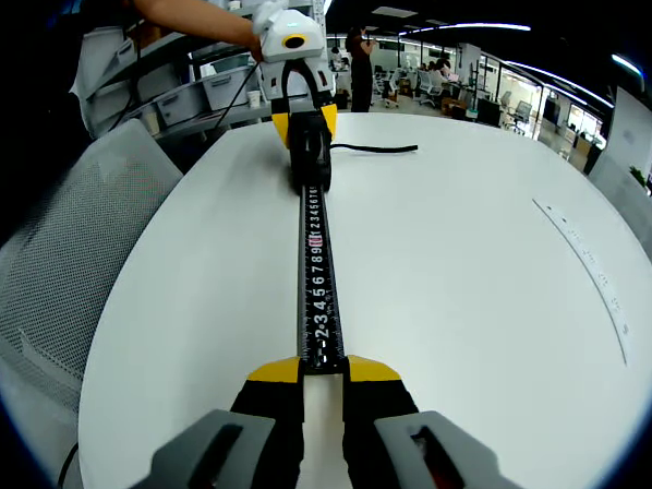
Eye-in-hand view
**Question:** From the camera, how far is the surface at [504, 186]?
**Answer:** 270 mm.

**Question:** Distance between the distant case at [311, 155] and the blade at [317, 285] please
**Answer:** 141 mm.

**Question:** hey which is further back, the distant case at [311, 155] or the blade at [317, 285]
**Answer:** The distant case.

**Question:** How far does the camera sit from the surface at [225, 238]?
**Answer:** 216 mm.

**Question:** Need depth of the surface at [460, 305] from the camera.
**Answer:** 147 mm.

